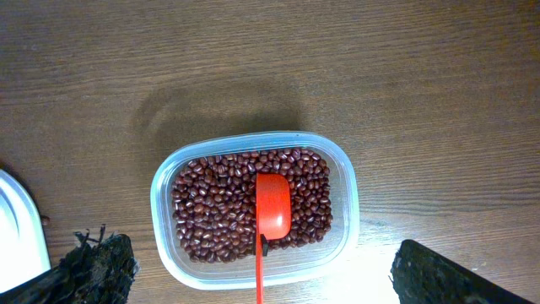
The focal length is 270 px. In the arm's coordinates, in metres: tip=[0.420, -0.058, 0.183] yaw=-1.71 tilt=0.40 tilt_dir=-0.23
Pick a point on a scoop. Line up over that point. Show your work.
Scoop: pixel (272, 185)
Spot straight below the gripper: (262, 190)
Offset right in the picture ~ 0.010 m
Offset up in the picture ~ 0.003 m
Picture right, in the arm's axes = (cos(yaw), sin(yaw)) = (cos(-1.71), sin(-1.71)) = (-0.139, -0.990)
Picture up, in the arm's axes = (-sin(yaw), cos(yaw)) = (0.990, -0.139)
Move = offset right * picture right + offset up * picture up = 0.010 * (-0.139, -0.990) + 0.003 * (0.990, -0.139) = (0.002, -0.010) m
New position = tip + move = (0.420, -0.058) + (0.002, -0.010) = (0.422, -0.068) m
Distance to move = sqrt(0.002**2 + (-0.010)**2) = 0.010 m
Already lined up (within 0.02 m)? 0.010 < 0.02, so yes
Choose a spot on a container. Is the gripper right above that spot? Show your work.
Container: pixel (293, 264)
Spot straight below the gripper: (262, 190)
Offset right in the picture ~ 0.026 m
Offset up in the picture ~ -0.063 m
Picture right, in the arm's axes = (cos(yaw), sin(yaw)) = (cos(-1.71), sin(-1.71)) = (-0.139, -0.990)
Picture up, in the arm's axes = (-sin(yaw), cos(yaw)) = (0.990, -0.139)
Move = offset right * picture right + offset up * picture up = 0.026 * (-0.139, -0.990) + (-0.063) * (0.990, -0.139) = (-0.066, -0.017) m
New position = tip + move = (0.420, -0.058) + (-0.066, -0.017) = (0.354, -0.075) m
Distance to move = sqrt((-0.066)**2 + (-0.017)**2) = 0.068 m
Lined up (within 0.02 m)? 0.068 >= 0.02, so no
